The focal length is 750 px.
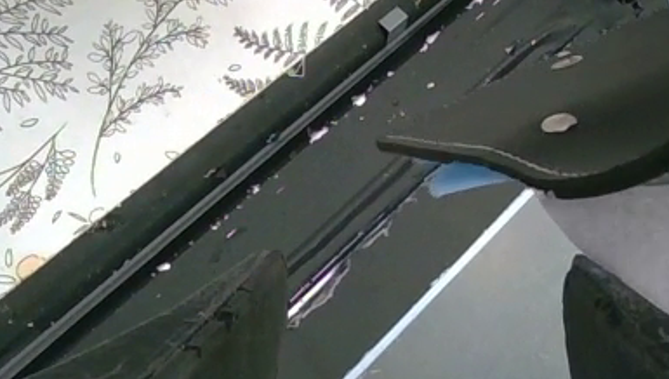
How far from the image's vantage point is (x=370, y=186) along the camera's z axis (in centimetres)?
36.9

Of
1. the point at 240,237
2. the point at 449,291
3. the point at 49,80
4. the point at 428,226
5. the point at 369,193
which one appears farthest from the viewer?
the point at 449,291

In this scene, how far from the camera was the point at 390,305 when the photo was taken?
39.5 cm

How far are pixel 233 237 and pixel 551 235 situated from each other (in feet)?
0.728

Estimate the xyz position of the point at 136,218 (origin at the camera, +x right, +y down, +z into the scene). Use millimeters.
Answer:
(-77, 11, 309)

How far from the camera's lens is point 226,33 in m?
0.306

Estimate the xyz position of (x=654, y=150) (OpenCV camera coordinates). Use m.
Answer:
(0.044, -0.005, 0.098)

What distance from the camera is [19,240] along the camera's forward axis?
28.5cm

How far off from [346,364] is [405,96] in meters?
0.141

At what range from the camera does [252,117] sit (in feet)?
1.067

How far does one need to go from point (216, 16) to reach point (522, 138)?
0.666ft

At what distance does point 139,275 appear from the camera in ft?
1.038

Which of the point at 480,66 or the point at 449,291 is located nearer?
the point at 480,66

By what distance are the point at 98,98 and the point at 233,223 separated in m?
0.080

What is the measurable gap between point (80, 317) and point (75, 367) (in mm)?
227

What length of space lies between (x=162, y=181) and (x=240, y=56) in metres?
0.059

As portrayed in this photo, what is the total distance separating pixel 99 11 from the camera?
27.7 cm

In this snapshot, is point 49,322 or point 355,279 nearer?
point 49,322

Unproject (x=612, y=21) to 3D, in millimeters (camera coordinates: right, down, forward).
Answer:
(169, -102, 434)

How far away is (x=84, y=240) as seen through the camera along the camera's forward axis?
30.0 cm

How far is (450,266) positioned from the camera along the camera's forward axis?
0.414 metres

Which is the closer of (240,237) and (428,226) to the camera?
(240,237)

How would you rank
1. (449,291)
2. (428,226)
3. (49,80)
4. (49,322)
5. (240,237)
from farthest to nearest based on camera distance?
(449,291)
(428,226)
(240,237)
(49,322)
(49,80)
